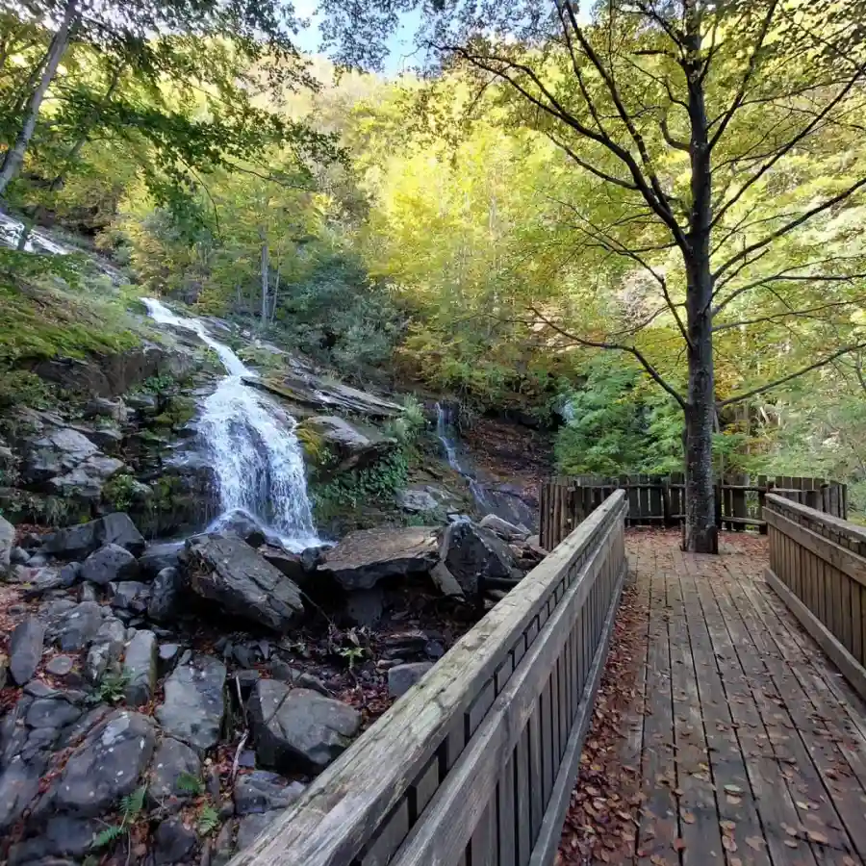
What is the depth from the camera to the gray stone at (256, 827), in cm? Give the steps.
Edge pixels: (237, 851), (281, 808)
Physical span across the view ≈ 38.4 cm
Span in pixels = sqrt((281 - 237)^2 + (851 - 808)^2) = 62 px
Focal length ≈ 520 px
Distance = focal length * physical span / span in pixels = 520 * 38.4 / 62 = 322.1 cm
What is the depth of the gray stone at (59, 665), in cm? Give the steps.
Edge pixels: (46, 664), (73, 664)
Physical span across the view ≈ 22.4 cm
Span in pixels = 73 - 46 = 27 px
Distance = focal length * physical span / span in pixels = 520 * 22.4 / 27 = 431.4 cm
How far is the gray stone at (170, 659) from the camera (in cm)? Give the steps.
Edge pixels: (164, 643), (164, 675)
Physical span across the view ≈ 29.3 cm
Span in pixels = 675 - 643 = 32 px
Distance = focal length * physical span / span in pixels = 520 * 29.3 / 32 = 476.1 cm
